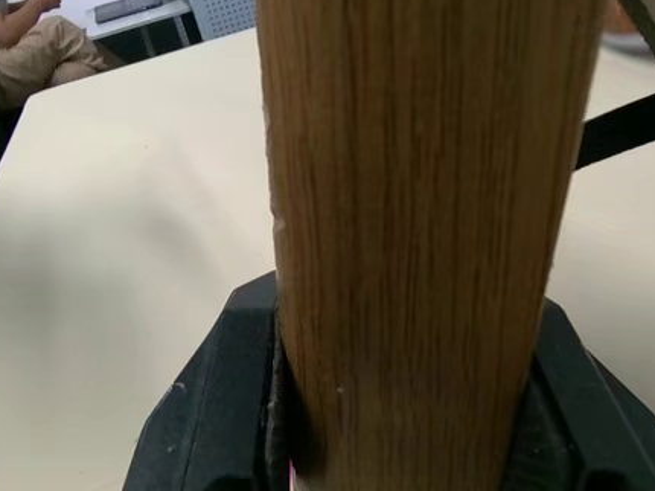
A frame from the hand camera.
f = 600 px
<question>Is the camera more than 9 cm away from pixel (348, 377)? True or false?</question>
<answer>False.</answer>
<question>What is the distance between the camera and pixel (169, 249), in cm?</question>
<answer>26.9</answer>
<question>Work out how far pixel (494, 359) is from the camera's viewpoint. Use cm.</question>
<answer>6.4</answer>
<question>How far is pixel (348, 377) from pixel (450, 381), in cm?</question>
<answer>1.1</answer>
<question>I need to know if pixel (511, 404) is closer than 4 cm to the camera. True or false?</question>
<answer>False.</answer>
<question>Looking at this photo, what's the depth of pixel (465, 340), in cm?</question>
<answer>6.2</answer>
